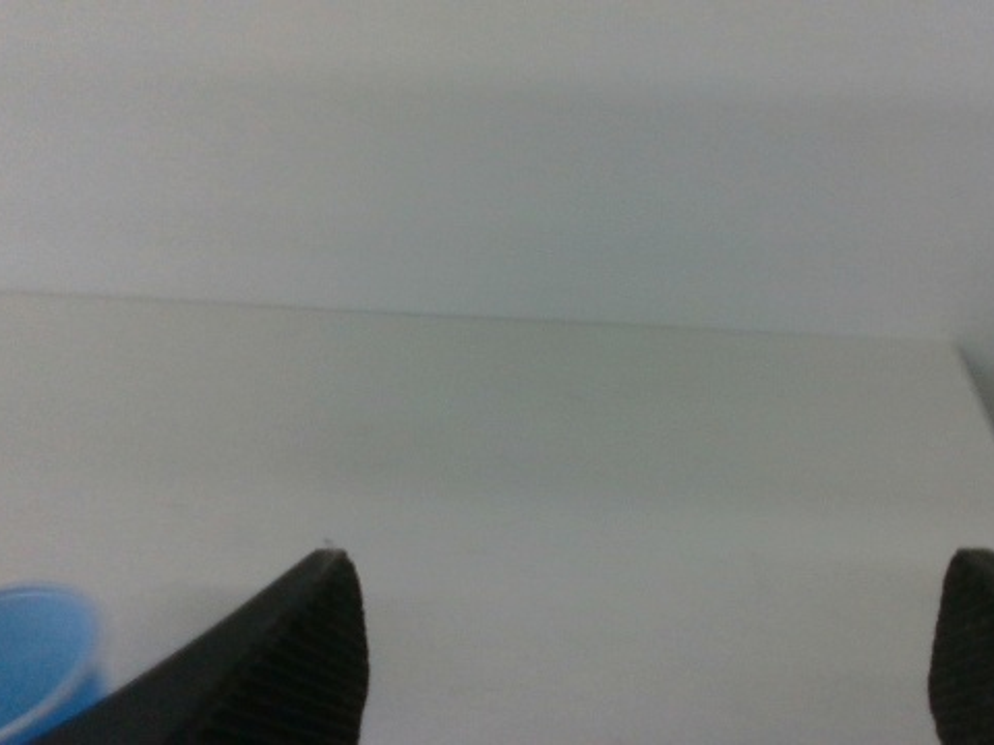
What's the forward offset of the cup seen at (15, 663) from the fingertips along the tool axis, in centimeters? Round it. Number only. 18
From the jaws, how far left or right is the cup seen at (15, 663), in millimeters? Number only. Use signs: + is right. -221
